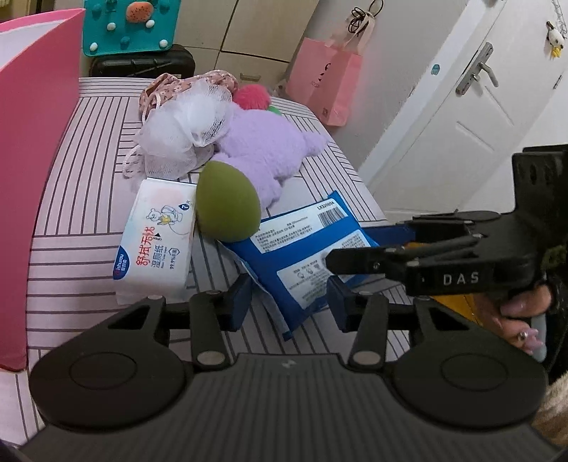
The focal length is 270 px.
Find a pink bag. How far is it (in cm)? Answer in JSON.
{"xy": [327, 85], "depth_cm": 81.0}
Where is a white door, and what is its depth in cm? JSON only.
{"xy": [462, 124], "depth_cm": 78.5}
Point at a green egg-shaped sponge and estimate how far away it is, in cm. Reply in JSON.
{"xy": [227, 203], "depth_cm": 14.9}
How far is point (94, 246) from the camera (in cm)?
13.8
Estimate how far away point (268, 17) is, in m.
0.862
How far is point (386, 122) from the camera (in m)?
0.724
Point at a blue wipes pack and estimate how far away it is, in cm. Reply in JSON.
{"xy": [302, 249], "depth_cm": 18.4}
